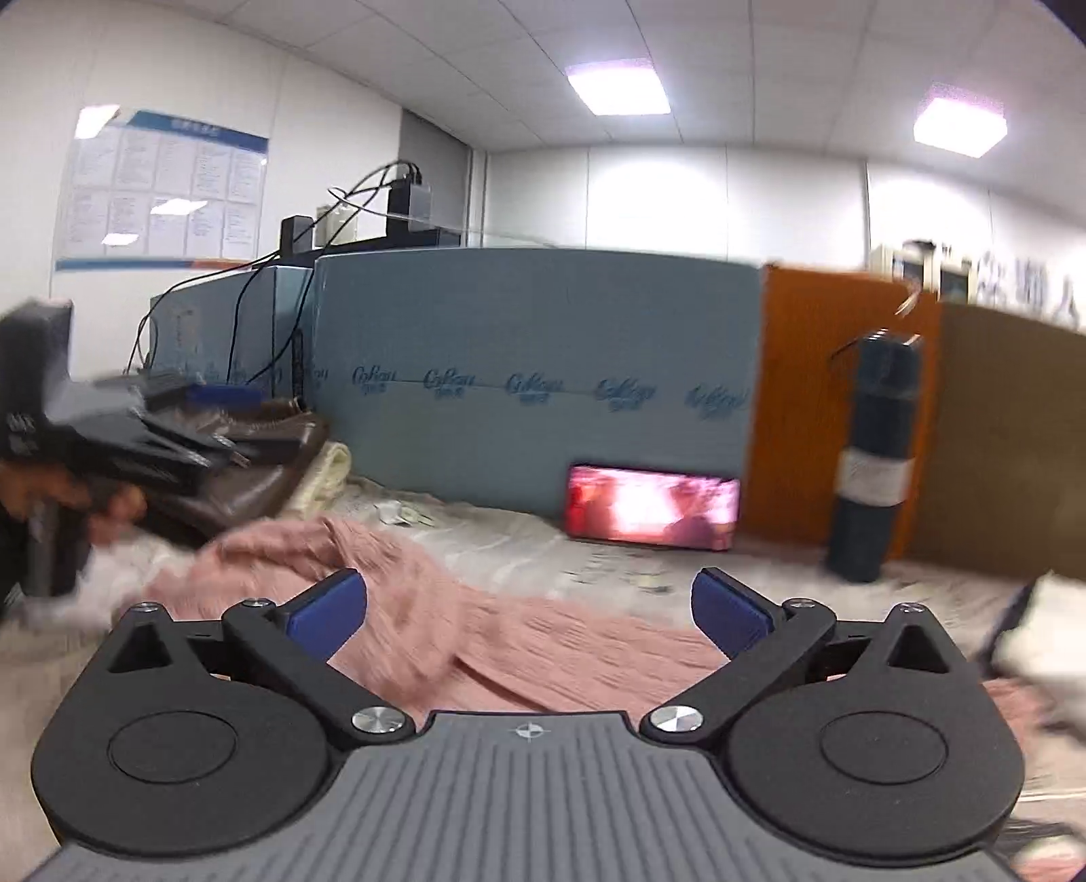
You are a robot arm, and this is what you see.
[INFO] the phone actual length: 0.165 m
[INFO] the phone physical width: 0.069 m
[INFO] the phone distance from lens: 0.462 m
